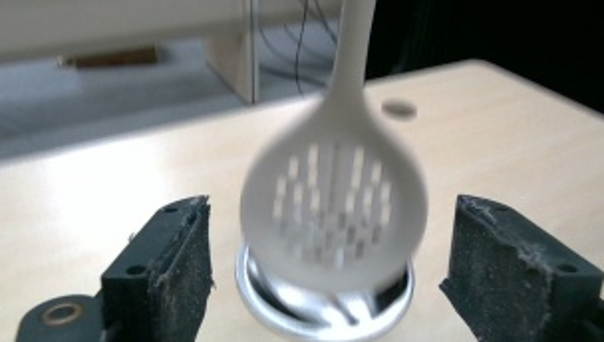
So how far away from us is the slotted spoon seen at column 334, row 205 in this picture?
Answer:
0.23 m.
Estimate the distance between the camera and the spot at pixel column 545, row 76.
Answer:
1.16 m.
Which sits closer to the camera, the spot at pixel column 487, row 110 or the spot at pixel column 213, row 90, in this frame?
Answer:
The spot at pixel column 487, row 110.
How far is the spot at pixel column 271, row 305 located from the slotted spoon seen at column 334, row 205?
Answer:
0.13 m.
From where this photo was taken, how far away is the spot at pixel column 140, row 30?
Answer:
1.67 m.
